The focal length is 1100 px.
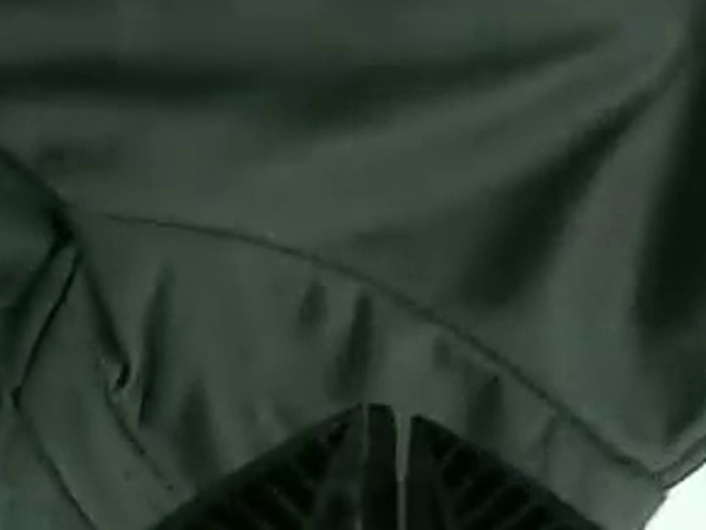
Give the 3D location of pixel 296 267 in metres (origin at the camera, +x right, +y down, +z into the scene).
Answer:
(-0.011, 0.001, 0.219)

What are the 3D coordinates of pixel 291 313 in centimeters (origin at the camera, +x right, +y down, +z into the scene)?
(-1.2, 1.0, 22.1)

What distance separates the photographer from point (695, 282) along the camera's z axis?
216 mm

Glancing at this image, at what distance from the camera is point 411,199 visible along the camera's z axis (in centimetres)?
21.5

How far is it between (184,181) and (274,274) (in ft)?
0.08

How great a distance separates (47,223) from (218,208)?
3.4cm

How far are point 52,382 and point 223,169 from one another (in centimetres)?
5.6

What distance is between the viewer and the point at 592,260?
0.22 metres

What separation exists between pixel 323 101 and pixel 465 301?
0.157ft

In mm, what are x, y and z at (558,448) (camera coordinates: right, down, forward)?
(43, 38, 226)

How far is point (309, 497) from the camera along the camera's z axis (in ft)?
0.38

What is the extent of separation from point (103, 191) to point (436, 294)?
0.07m

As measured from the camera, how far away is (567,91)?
0.697ft

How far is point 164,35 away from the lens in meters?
0.21

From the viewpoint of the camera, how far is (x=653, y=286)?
0.22 m

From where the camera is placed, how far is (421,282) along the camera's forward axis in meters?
0.22

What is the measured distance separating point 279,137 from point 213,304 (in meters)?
0.04

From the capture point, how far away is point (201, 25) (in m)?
0.21
